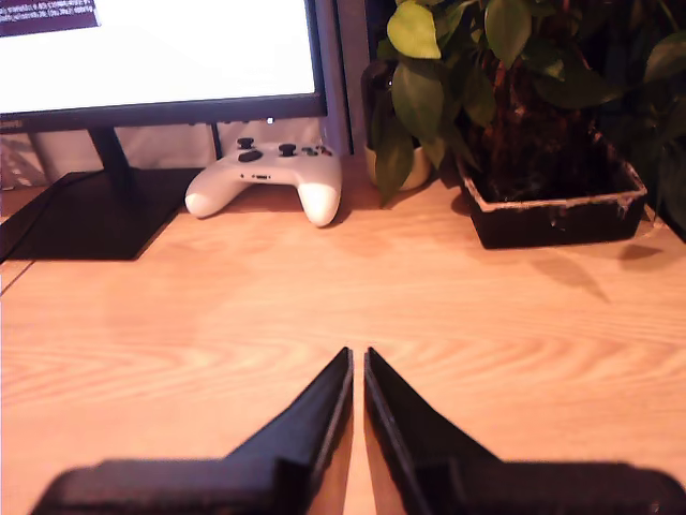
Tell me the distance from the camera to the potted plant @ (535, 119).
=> 40.7 centimeters.
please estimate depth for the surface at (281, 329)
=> 33.9 centimeters.
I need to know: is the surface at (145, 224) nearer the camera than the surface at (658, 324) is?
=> No.
